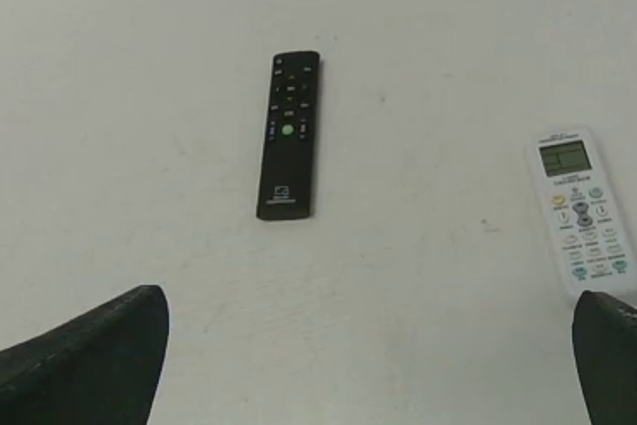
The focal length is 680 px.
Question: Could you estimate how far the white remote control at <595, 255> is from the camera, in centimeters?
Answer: 42 cm

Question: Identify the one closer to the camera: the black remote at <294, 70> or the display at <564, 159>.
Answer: the display

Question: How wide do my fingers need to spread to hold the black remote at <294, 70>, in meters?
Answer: 0.04 m

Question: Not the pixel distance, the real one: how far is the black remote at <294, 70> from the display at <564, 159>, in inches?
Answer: 9 in

